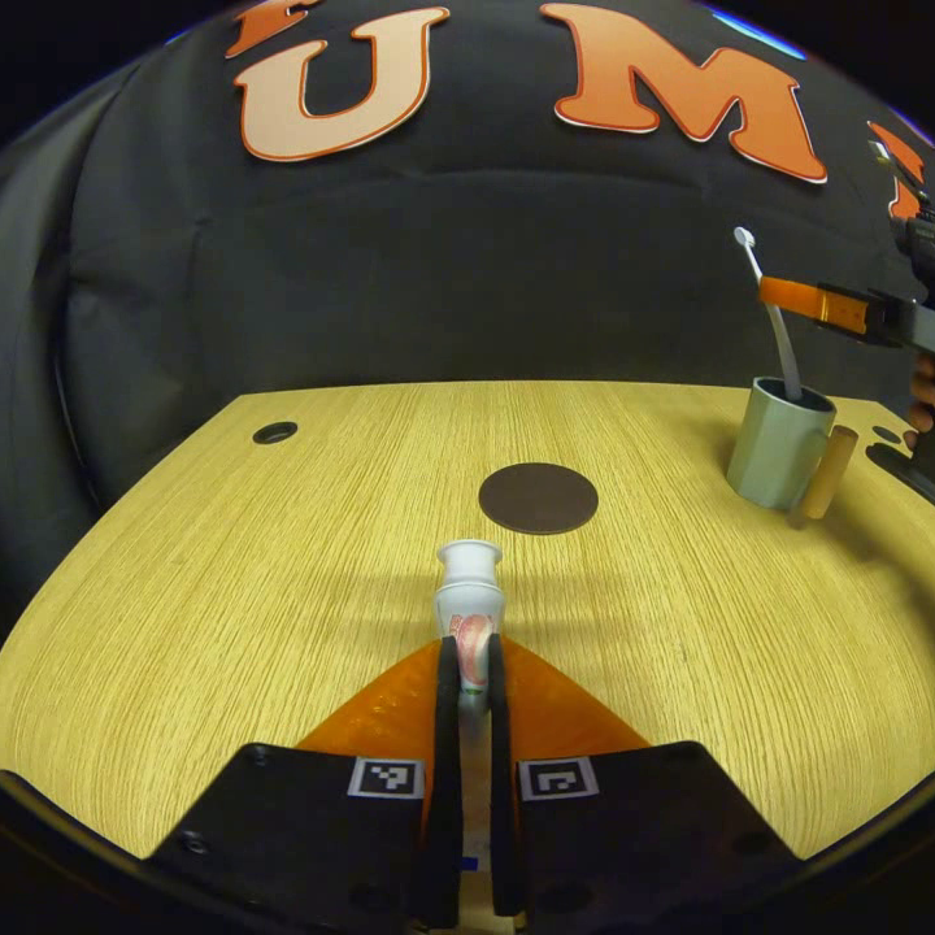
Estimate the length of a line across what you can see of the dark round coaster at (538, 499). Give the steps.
Actual size ~ 10.3 cm
Edges: (478, 499), (598, 499)
Apparent size = 598 - 478 = 120 px
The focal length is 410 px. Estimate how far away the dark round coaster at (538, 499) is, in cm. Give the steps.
Distance = focal length * actual size / apparent size = 410 * 10.3 / 120 = 35.2 cm
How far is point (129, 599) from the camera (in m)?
0.245
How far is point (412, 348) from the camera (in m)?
0.539
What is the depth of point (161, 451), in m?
0.539
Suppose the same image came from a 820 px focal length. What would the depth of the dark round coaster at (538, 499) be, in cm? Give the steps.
Distance = focal length * actual size / apparent size = 820 * 10.3 / 120 = 70.4 cm
